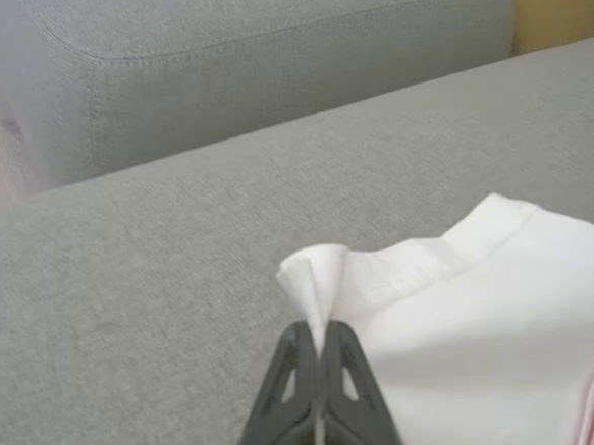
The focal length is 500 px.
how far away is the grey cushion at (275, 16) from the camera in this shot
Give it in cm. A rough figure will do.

49 cm.

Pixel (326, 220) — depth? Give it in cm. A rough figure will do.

26 cm.

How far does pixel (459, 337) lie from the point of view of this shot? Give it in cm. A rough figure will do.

13 cm.

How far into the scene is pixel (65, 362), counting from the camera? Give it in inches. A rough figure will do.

8 in.

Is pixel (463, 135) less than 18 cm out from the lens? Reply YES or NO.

NO.

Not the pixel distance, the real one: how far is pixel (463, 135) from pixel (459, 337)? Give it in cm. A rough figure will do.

23 cm.

